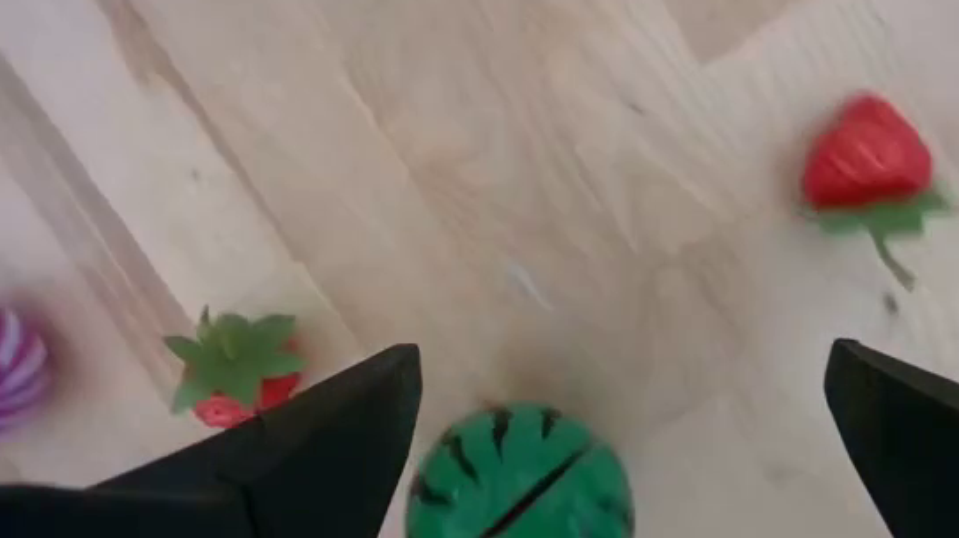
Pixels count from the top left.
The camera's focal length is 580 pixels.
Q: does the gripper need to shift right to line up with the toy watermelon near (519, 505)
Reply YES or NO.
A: NO.
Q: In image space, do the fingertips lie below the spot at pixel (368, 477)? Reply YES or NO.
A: NO.
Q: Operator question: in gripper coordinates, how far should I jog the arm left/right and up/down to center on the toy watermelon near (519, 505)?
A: Go 0.8 in left and 1.7 in down.
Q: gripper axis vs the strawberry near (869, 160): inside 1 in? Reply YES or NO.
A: NO.
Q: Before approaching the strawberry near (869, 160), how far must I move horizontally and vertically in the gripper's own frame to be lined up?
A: Shift 2.7 in right and 1.2 in up.
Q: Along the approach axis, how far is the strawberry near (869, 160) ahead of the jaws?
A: Roughly 2.1 in.
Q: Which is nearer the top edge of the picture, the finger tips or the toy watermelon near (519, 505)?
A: The finger tips are nearer the top of the picture than the toy watermelon near (519, 505).
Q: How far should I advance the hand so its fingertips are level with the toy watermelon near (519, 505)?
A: 0.4 in more.
